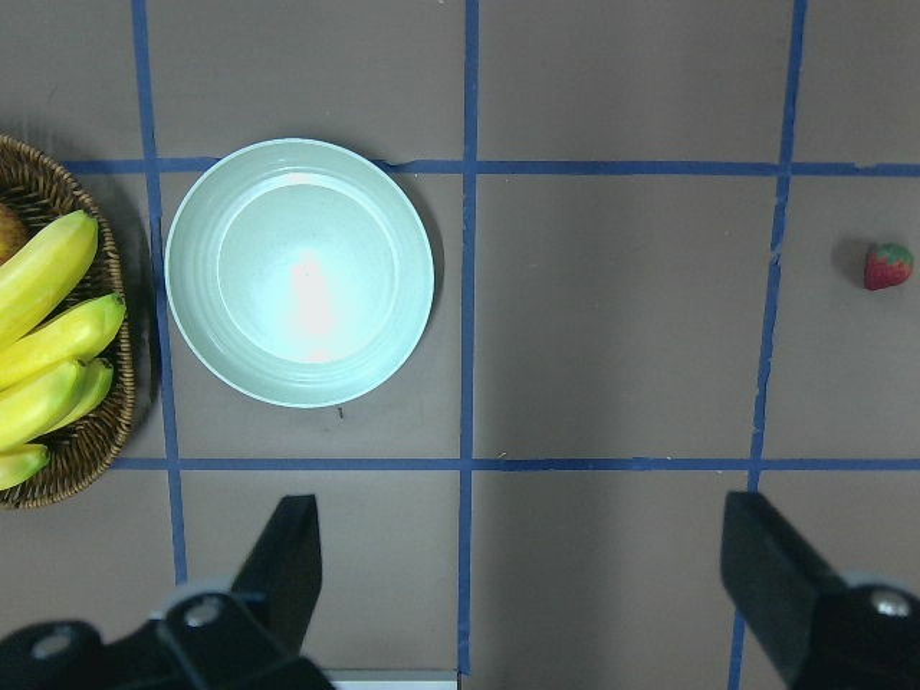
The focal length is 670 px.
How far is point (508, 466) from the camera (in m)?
0.549
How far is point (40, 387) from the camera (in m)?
0.453
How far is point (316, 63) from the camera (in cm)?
48.8
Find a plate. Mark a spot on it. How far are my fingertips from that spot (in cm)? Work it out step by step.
Where the fingertips would meet: at (519, 505), depth ≈ 15.9 cm
Plate: at (302, 269), depth ≈ 50.9 cm
Ahead = object depth - fingertip depth = 50.9 - 15.9 = 35.0 cm
Right of the fingertips ≈ -13.9 cm
Down from the fingertips ≈ -9.4 cm
Straight-line distance = √(ahead² + right² + down²) = √(35.0² + (-13.9)² + (-9.4)²) = 38.8 cm
